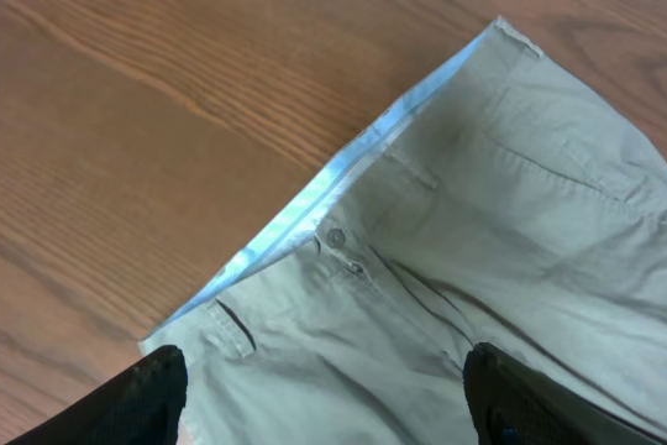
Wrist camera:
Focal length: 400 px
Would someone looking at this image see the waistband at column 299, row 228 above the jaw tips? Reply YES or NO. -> YES.
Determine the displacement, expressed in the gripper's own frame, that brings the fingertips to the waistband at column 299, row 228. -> 23 millimeters to the left; 82 millimeters down; 235 millimeters forward.
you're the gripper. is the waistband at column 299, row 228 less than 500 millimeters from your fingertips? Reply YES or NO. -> YES.
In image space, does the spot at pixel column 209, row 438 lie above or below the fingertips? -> Below.
